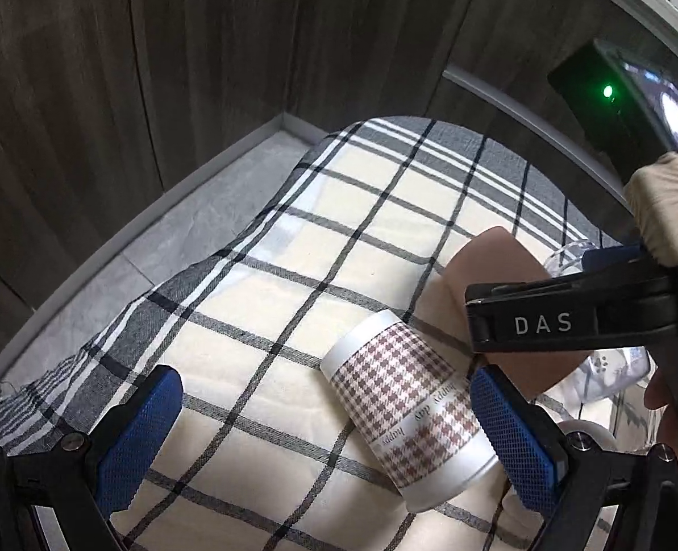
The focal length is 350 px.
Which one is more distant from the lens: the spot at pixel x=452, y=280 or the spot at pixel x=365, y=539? The spot at pixel x=452, y=280
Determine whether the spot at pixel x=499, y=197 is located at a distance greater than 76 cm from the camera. No
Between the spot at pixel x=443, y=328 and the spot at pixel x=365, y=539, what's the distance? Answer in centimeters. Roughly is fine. 15 cm
